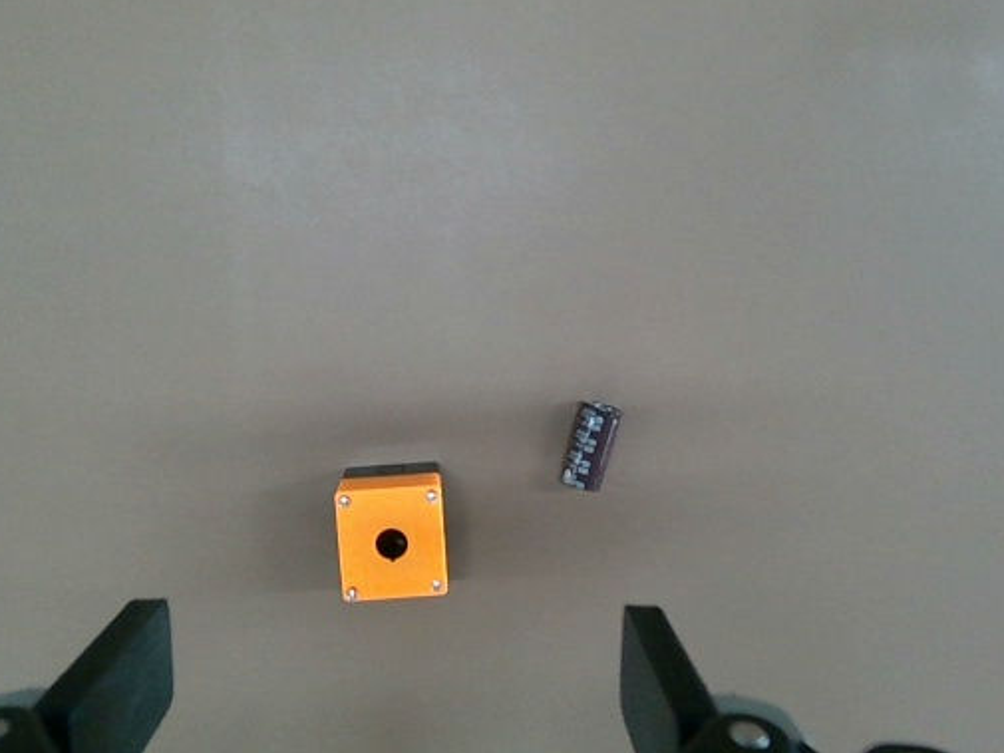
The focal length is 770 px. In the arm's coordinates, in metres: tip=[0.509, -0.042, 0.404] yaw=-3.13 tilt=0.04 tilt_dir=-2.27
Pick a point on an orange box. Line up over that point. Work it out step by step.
Orange box: pixel (390, 509)
Going straight down, the gripper lands at: (419, 379)
Error right in the image ≈ -0.021 m
Error up in the image ≈ -0.080 m
Image right, in the arm's axes = (cos(yaw), sin(yaw)) = (cos(-3.13), sin(-3.13)) = (-1.000, -0.012)
Image up, in the arm's axes = (-sin(yaw), cos(yaw)) = (0.012, -1.000)
Move = error right × image right + error up × image up = -0.021 × (-1.000, -0.012) + (-0.080) × (0.012, -1.000) = (0.020, 0.080) m
New position = tip + move = (0.509, -0.042) + (0.020, 0.080) = (0.529, 0.038) m
Length of the move = √(0.020² + 0.080²) = 0.082 m
Lined up before moving (within 0.02 m)? 0.082 ≥ 0.02, so no
